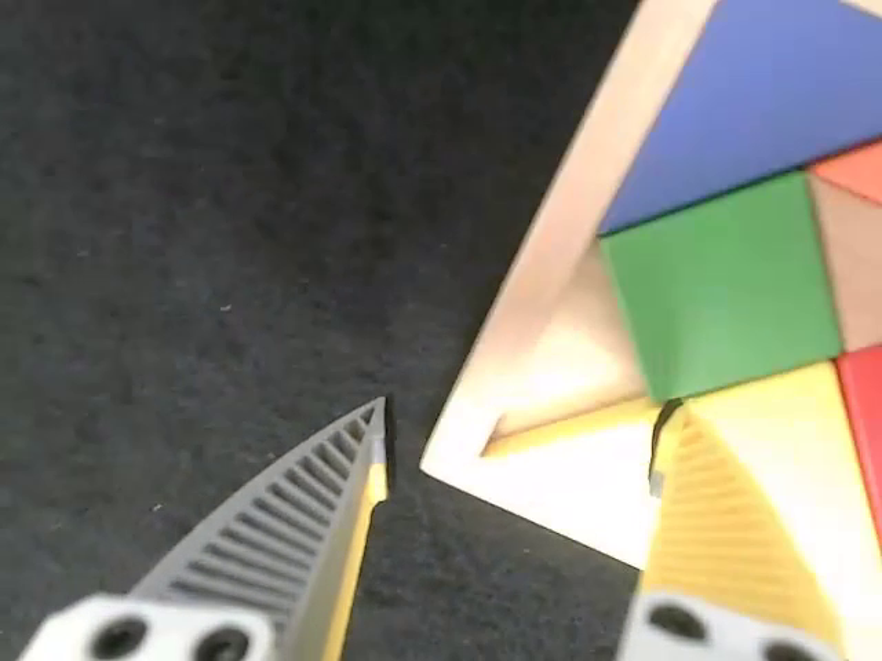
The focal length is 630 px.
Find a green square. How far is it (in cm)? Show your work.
Pixel: (721, 278)
Endpoints: (701, 204), (755, 378)
Size in pixels = √((755 - 701)² + (378 - 204)²) = 182 px
Physical size ≈ 3.6 cm
Distance = focal length · physical size / size in pixels = 630 · 3.6 / 182 = 12.5 cm
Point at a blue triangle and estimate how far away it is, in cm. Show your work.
Pixel: (776, 90)
Endpoints: (705, 26), (760, 178)
Size in pixels = √((760 - 705)² + (178 - 26)²) = 162 px
Physical size ≈ 2.8 cm
Distance = focal length · physical size / size in pixels = 630 · 2.8 / 162 = 10.9 cm
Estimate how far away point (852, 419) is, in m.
0.12
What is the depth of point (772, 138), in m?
0.11
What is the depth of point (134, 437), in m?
0.15
